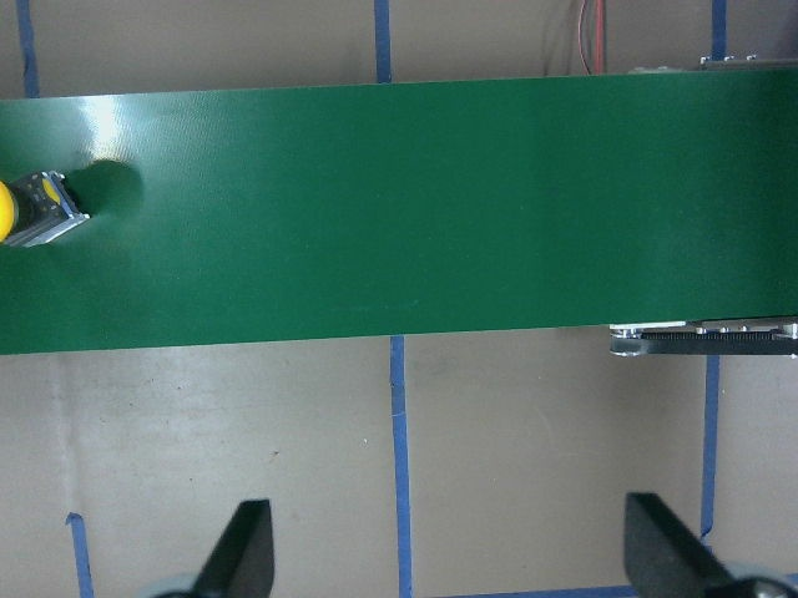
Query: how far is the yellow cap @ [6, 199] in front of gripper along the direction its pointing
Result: 14.1 cm
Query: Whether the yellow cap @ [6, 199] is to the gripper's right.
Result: no
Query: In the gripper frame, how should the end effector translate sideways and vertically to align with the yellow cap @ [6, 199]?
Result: left 21.1 cm / up 9.3 cm
